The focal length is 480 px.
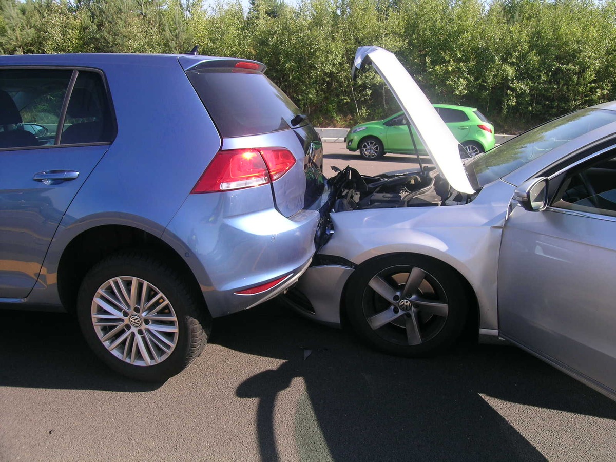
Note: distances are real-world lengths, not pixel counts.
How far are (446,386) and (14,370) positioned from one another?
8.92ft

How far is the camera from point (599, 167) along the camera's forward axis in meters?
2.94

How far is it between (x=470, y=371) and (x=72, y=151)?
2.75 m

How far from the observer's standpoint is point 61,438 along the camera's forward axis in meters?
2.48

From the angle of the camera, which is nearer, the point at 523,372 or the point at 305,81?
the point at 523,372

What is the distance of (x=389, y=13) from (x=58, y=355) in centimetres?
2176

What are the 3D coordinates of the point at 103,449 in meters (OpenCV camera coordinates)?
(-1.03, 1.10, 2.40)

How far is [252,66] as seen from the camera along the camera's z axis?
130 inches

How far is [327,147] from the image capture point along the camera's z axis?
16078 mm

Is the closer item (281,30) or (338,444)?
(338,444)

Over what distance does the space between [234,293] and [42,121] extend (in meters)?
1.66

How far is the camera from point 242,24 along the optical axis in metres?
23.4

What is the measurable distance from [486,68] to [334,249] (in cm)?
1795

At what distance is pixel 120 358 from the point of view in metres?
2.89

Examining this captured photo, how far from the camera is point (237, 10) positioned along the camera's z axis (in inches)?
960

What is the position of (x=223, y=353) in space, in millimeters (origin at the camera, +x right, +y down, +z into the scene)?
(-577, 839, 3262)

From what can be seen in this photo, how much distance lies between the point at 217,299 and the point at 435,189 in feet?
5.90

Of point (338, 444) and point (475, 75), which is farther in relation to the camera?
point (475, 75)

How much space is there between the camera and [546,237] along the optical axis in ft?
8.18

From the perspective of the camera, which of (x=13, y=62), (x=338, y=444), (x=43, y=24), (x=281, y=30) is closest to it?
(x=338, y=444)

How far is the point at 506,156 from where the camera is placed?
343cm

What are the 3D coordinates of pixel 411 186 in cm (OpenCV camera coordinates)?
(83, -36, 386)

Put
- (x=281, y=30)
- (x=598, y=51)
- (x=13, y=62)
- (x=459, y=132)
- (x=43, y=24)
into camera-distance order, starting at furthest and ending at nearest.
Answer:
(x=43, y=24), (x=281, y=30), (x=598, y=51), (x=459, y=132), (x=13, y=62)
